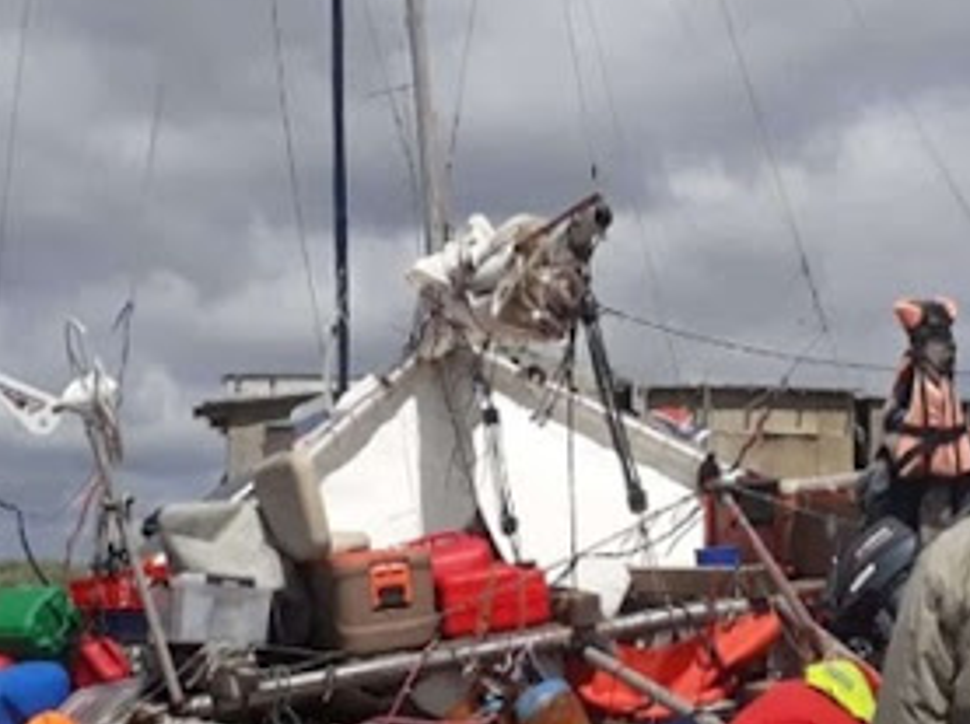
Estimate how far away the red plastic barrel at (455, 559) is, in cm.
835.9
